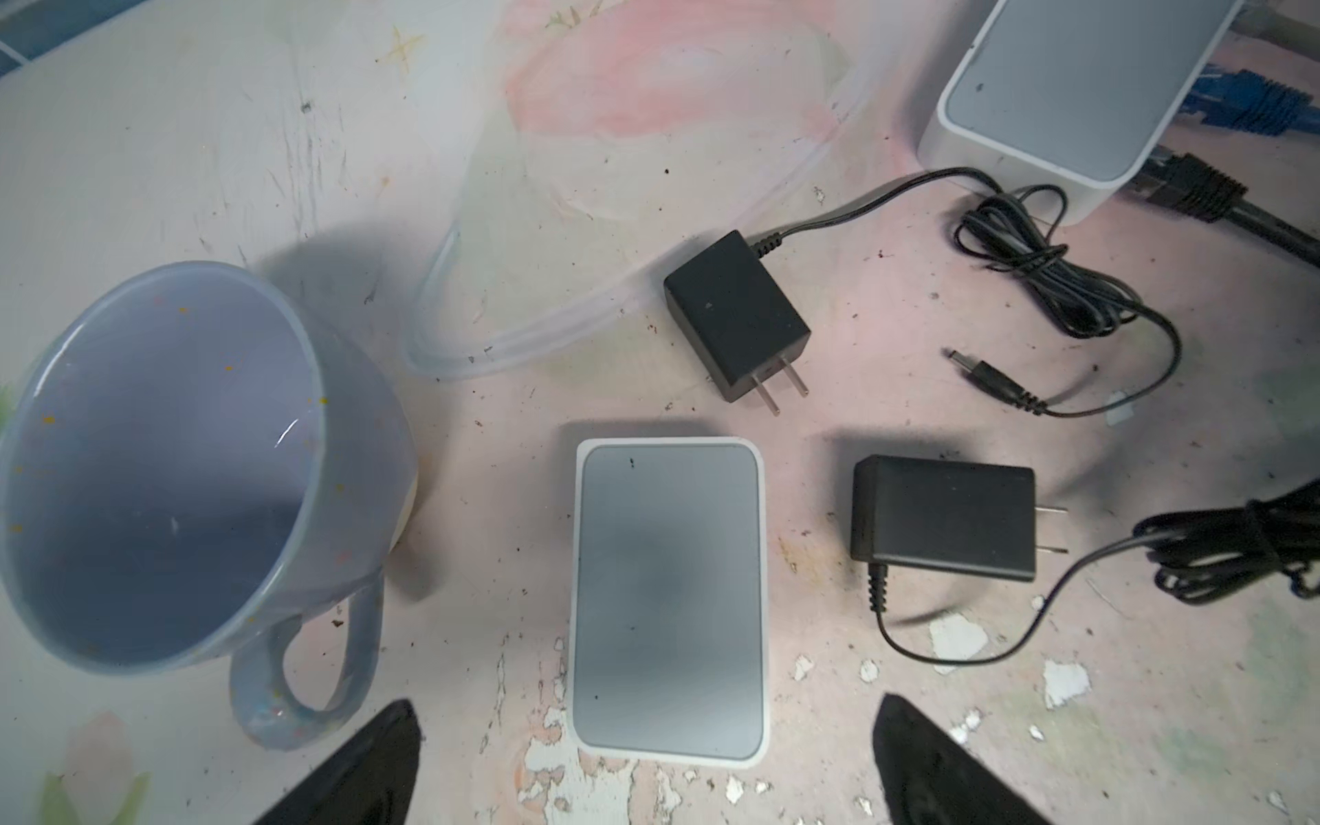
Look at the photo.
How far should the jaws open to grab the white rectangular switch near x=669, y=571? 2.7 in.
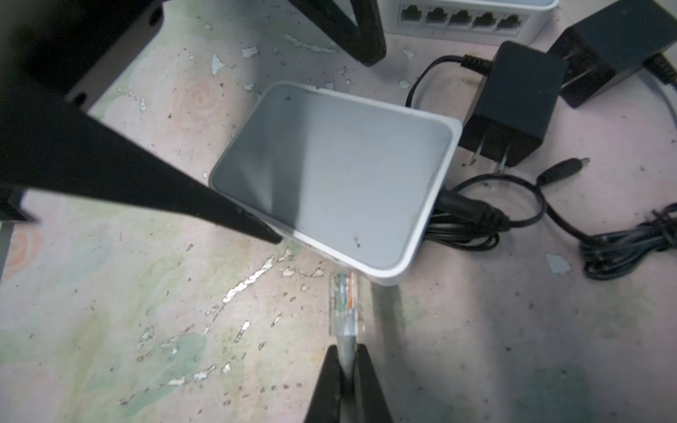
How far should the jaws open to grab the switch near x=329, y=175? 2.7 in.
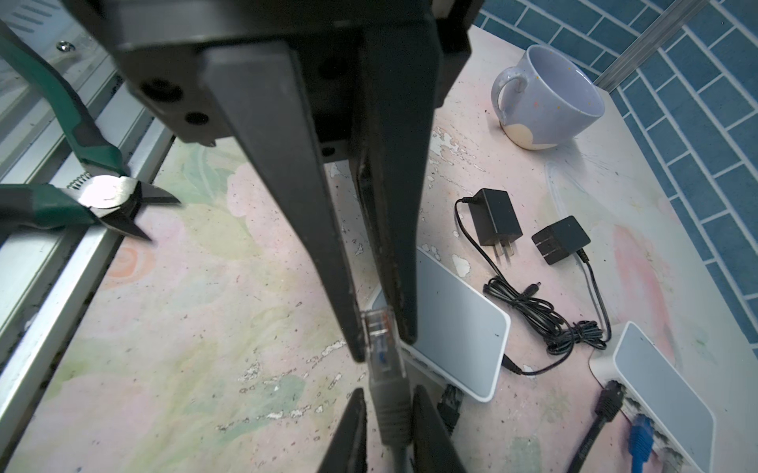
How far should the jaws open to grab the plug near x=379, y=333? 0.5 in.
